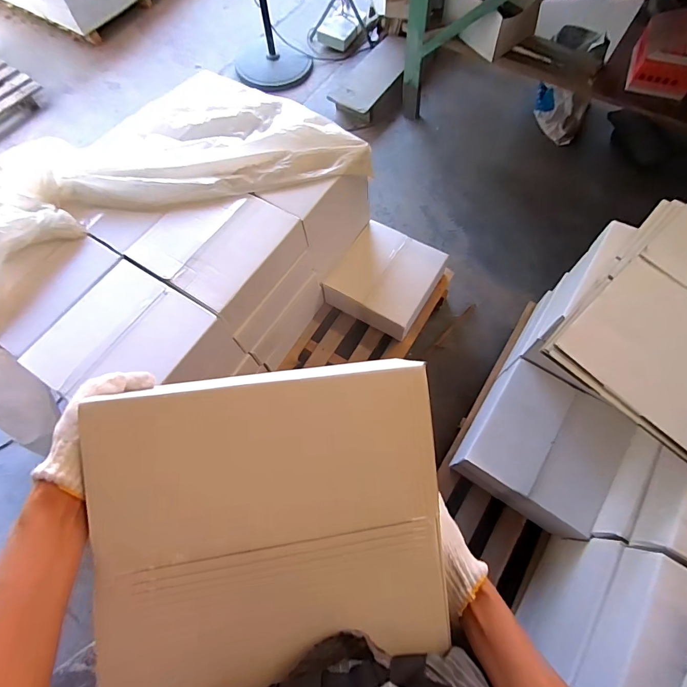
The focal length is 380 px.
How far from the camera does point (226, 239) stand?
38.48 inches

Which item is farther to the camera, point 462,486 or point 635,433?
point 462,486

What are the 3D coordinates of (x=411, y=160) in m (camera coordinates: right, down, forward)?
(0.321, -0.869, 1.801)

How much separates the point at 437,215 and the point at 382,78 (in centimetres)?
68.7

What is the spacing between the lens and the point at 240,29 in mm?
2261

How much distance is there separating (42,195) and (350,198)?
78.9cm

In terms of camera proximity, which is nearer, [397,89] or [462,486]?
[462,486]

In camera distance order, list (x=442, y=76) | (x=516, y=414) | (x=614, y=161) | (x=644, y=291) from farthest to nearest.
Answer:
(x=442, y=76)
(x=614, y=161)
(x=516, y=414)
(x=644, y=291)

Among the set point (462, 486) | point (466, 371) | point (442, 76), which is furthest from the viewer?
point (442, 76)

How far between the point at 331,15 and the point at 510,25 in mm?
1126

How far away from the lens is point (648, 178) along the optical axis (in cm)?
134.8

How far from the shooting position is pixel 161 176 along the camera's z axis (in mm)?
1008

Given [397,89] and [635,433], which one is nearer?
[635,433]

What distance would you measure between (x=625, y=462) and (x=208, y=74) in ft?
5.32

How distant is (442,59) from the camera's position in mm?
1857

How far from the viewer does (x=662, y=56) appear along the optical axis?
1216mm

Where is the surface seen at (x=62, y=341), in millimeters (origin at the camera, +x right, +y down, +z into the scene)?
(-648, -5, 897)

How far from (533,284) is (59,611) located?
1.57 m

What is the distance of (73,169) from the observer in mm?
992

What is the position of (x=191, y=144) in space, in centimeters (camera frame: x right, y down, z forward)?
(-41.9, -55.1, 106.3)

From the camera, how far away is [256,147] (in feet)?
3.36

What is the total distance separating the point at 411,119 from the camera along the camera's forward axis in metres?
1.75

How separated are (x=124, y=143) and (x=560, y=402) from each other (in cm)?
133.8
